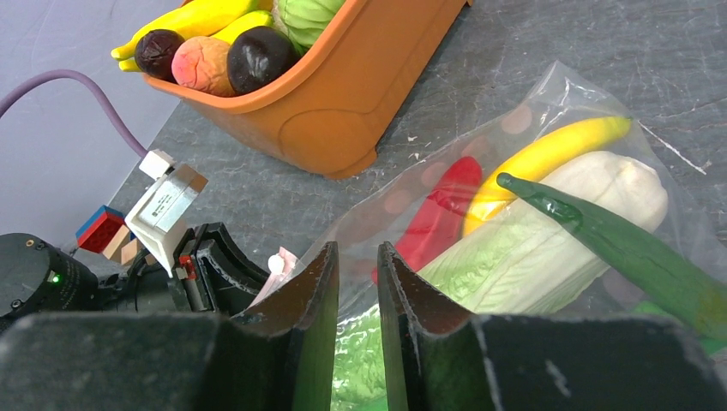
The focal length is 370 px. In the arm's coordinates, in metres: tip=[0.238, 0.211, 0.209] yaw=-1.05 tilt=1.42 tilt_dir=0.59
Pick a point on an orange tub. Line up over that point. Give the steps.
Orange tub: at (314, 119)
Spot straight below the gripper: (460, 334)
Gap right in the image ~ -0.083 m
Gap up in the image ~ 0.172 m
Image right, in the arm's axes = (cos(yaw), sin(yaw)) = (cos(-1.05), sin(-1.05)) = (0.498, -0.867)
Image up, in the arm's axes = (-sin(yaw), cos(yaw)) = (0.867, 0.498)
Move = gap right * image right + gap up * image up = -0.083 * (0.498, -0.867) + 0.172 * (0.867, 0.498) = (0.108, 0.158) m
Target = tip + move = (0.238, 0.211) + (0.108, 0.158) = (0.346, 0.369) m
Length of the move = sqrt(0.108**2 + 0.158**2) = 0.191 m
Lined up to begin with (within 0.02 m)? 0.191 >= 0.02, so no
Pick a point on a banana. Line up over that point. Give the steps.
Banana: at (203, 16)
Spot straight below the gripper: (460, 334)
Gap right in the image ~ -0.184 m
Gap up in the image ~ 0.296 m
Image right, in the arm's axes = (cos(yaw), sin(yaw)) = (cos(-1.05), sin(-1.05)) = (0.498, -0.867)
Image up, in the arm's axes = (-sin(yaw), cos(yaw)) = (0.867, 0.498)
Move = gap right * image right + gap up * image up = -0.184 * (0.498, -0.867) + 0.296 * (0.867, 0.498) = (0.165, 0.307) m
Target = tip + move = (0.238, 0.211) + (0.165, 0.307) = (0.403, 0.518) m
Length of the move = sqrt(0.165**2 + 0.307**2) = 0.349 m
Lined up to begin with (within 0.02 m)? 0.349 >= 0.02, so no
